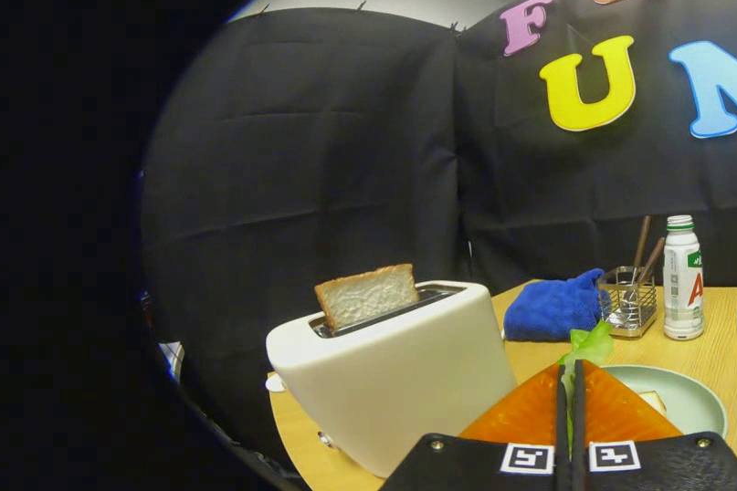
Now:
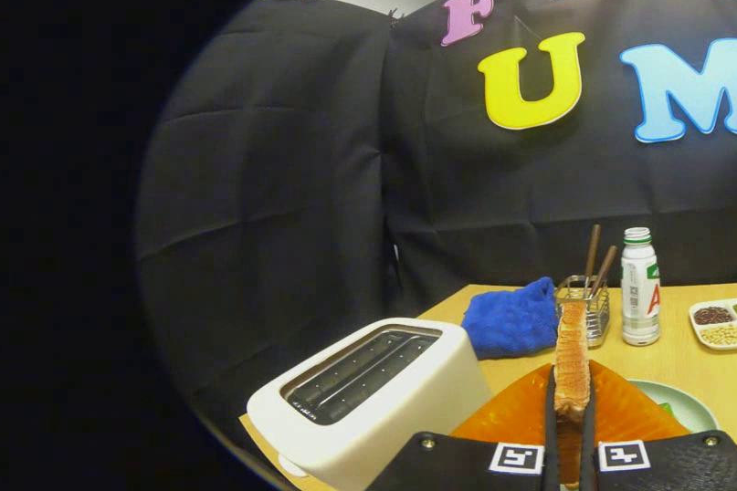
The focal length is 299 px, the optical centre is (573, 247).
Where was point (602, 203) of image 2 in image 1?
[661, 200]
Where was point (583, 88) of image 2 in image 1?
[637, 88]
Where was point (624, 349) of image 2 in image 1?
[662, 343]
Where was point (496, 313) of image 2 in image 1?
[544, 298]
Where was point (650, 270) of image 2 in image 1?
[691, 258]
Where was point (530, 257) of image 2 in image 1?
[592, 254]
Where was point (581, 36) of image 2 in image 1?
[630, 39]
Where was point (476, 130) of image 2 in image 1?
[542, 132]
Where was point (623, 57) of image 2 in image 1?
[672, 55]
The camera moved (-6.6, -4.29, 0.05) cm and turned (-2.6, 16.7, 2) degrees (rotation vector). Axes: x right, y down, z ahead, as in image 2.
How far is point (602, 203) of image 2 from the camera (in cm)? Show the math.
Match in image 1: (661, 200)
Lens distortion: too large to triangulate
Estimated depth ≈ 69.3 cm
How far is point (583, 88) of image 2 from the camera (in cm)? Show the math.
Match in image 1: (637, 88)
Lens distortion: too large to triangulate
Estimated depth ≈ 64.1 cm
